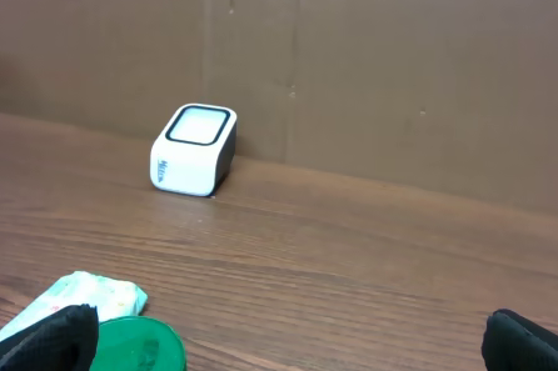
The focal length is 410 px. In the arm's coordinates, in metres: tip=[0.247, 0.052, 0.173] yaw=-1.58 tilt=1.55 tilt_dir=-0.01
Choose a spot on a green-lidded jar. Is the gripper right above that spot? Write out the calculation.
Green-lidded jar: pixel (138, 369)
Spot straight below the gripper: below the image
Error right in the image ≈ -0.066 m
Error up in the image ≈ 0.067 m
Image right, in the arm's axes = (cos(yaw), sin(yaw)) = (cos(-1.58), sin(-1.58)) = (-0.009, -1.000)
Image up, in the arm's axes = (-sin(yaw), cos(yaw)) = (1.000, -0.009)
Move = error right * image right + error up * image up = -0.066 * (-0.009, -1.000) + 0.067 * (1.000, -0.009) = (0.068, 0.065) m
New position = tip + move = (0.247, 0.052) + (0.068, 0.065) = (0.315, 0.117) m
Distance to move = sqrt(0.068^2 + 0.065^2) = 0.094 m
Lined up (within 0.02 m)? 0.094 >= 0.02, so no
